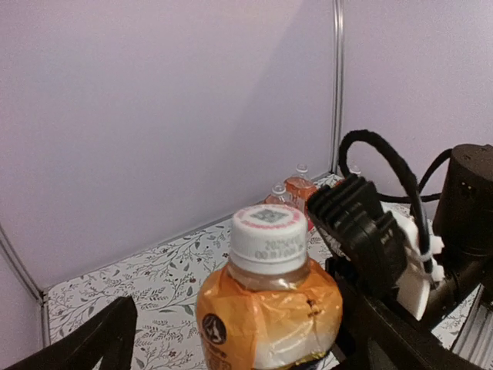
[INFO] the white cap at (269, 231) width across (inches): 1
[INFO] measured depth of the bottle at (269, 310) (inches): 3
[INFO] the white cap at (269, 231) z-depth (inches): 4
